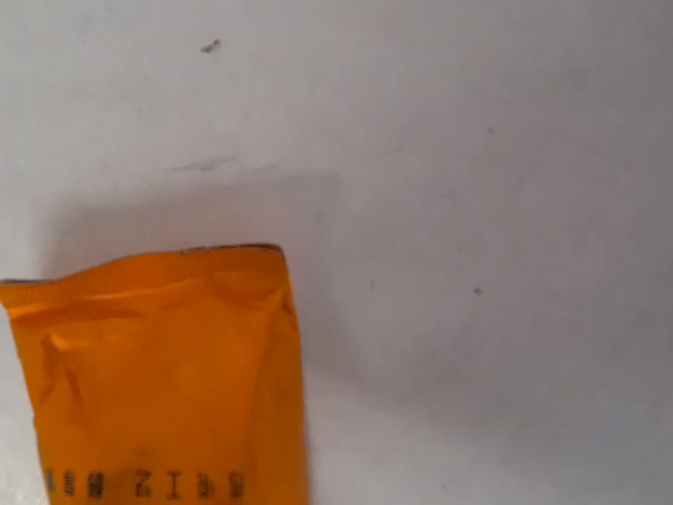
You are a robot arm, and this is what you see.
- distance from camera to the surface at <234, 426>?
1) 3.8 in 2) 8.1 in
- 1) 3.8 in
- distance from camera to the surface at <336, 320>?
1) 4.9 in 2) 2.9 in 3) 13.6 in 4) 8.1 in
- 1) 4.9 in
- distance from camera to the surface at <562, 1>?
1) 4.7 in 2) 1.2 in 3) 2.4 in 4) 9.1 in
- 1) 4.7 in
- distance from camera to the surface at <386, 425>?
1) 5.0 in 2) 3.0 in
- 1) 5.0 in
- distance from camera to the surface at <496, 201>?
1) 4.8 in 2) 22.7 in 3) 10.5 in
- 1) 4.8 in
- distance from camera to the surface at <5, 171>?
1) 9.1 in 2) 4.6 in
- 2) 4.6 in
